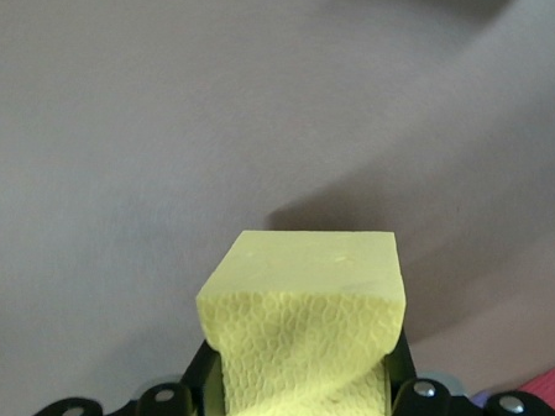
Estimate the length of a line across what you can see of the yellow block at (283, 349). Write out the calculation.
Actual size ≈ 5.1 cm
Edge pixels: (215, 349), (392, 349)
Size in pixels = 392 − 215 = 177 px
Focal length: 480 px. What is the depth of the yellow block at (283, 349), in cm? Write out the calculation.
Distance = focal length × actual size / size in pixels = 480 × 5.1 / 177 = 13.8 cm
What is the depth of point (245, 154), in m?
0.202
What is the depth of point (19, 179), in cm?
21.0
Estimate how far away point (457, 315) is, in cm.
20.8
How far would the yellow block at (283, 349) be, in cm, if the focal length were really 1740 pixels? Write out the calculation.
Distance = focal length × actual size / size in pixels = 1740 × 5.1 / 177 = 50.1 cm
